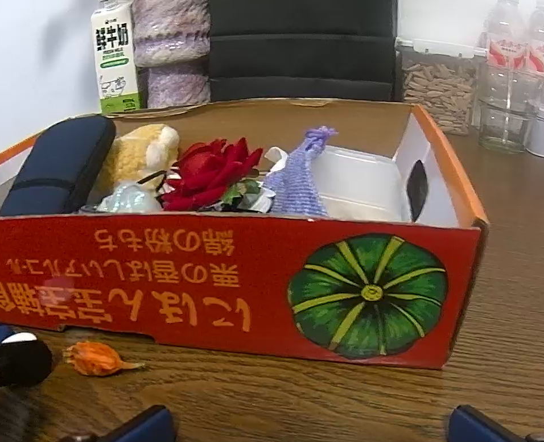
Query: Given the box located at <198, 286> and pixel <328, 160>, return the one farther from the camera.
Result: Pixel <328, 160>, by depth.
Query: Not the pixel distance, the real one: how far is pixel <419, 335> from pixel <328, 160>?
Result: About 13.5 cm, straight-line.
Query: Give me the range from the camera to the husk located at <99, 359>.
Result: I'd estimate 17.1 cm.
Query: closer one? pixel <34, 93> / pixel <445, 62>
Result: Pixel <445, 62> is in front.
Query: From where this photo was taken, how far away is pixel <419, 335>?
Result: The depth is 15.6 cm.
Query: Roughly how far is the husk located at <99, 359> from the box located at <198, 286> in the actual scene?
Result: About 6.0 cm.
